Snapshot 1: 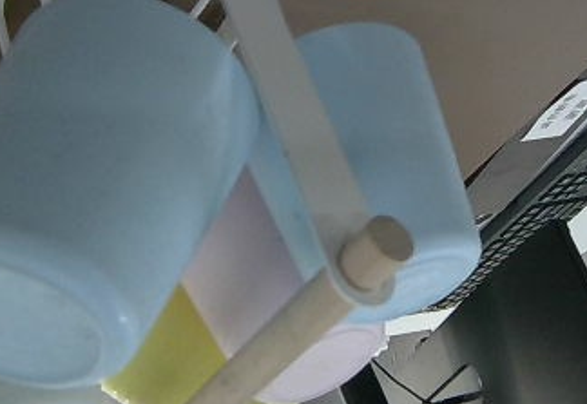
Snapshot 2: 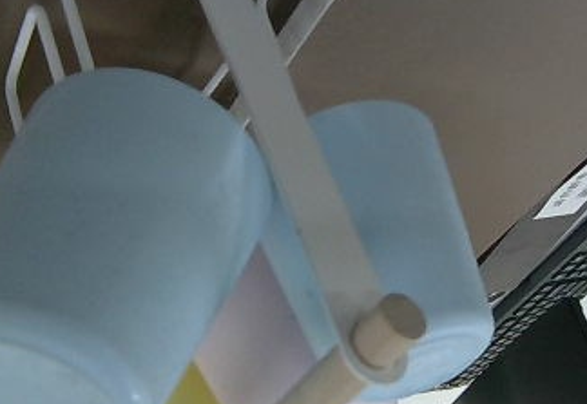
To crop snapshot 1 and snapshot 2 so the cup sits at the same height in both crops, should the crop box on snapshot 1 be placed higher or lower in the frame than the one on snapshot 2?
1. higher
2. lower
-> 1.
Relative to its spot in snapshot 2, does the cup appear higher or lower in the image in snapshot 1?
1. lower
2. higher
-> 2.
